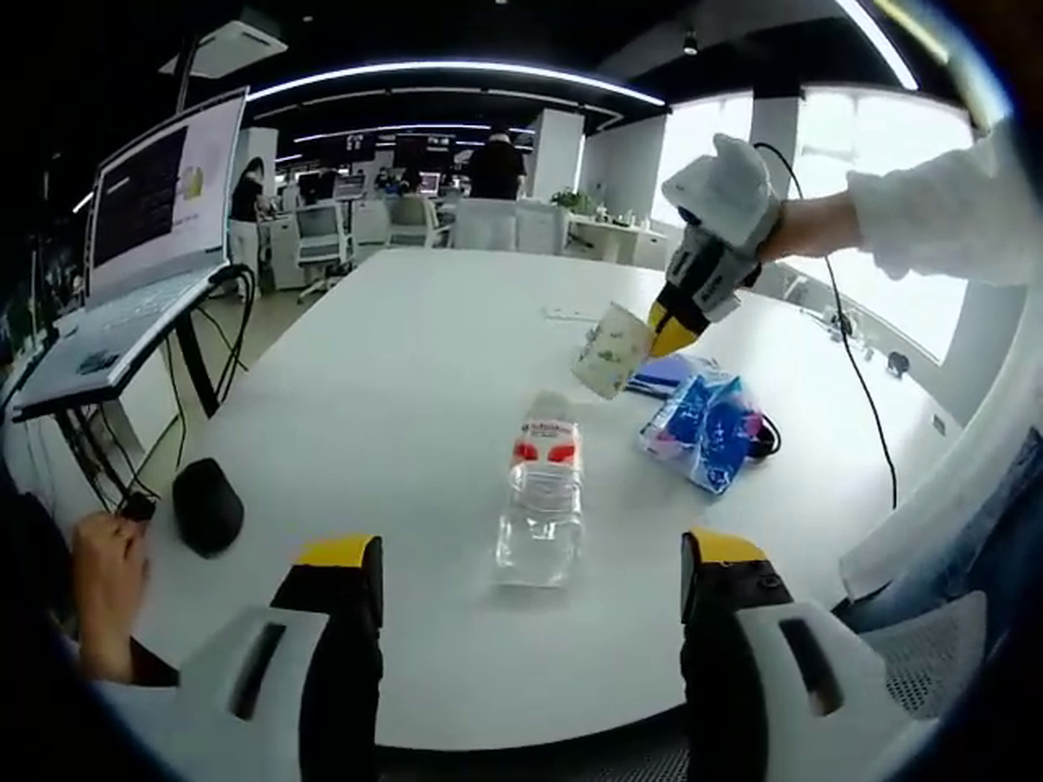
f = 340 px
The blue tissue pack or the cream paper cup, which is larger in reality? Return JSON.
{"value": "blue tissue pack"}
Imagine the robot picked up the blue tissue pack and placed it at the plastic bottle. Would it have moved the object closer to the camera or farther from the camera? Return JSON.
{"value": "closer"}
Hey, how would you shift the cream paper cup @ column 616, row 346 so it ends up where the blue tissue pack @ column 686, row 435 is? Use the camera's left/right, up/down and forward/back. (Unit: centimetres) Count right and down and forward as positive. Return JSON.
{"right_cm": 7.5, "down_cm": 8.7, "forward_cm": 0.3}
